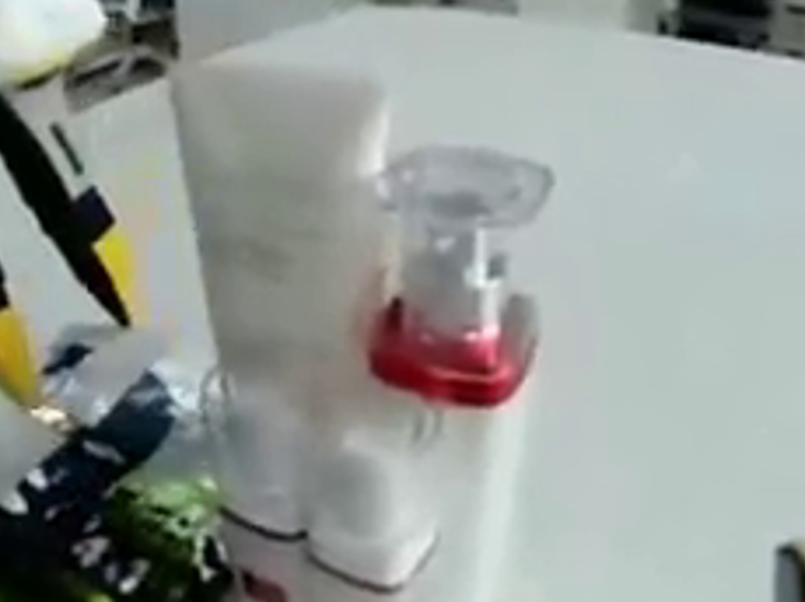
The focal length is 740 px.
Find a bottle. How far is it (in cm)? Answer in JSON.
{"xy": [453, 330], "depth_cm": 16.7}
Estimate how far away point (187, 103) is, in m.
0.179
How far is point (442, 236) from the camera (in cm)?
16.2
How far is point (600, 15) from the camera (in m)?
2.251
